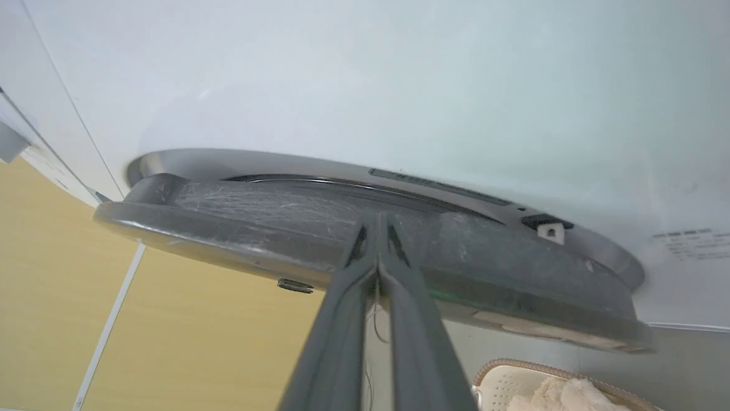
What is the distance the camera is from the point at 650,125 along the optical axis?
0.079 metres

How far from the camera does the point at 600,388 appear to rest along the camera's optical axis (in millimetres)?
368

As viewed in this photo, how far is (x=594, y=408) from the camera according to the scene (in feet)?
1.179

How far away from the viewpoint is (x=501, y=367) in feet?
1.652

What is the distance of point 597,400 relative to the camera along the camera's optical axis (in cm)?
35.6

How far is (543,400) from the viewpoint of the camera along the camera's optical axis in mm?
432

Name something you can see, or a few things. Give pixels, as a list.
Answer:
- white latch (550, 232)
- door (256, 219)

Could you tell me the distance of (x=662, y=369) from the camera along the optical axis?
427 mm

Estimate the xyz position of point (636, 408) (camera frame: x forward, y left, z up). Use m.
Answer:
(0.337, -0.322, -0.241)

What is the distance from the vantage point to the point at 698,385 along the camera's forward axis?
1.290ft
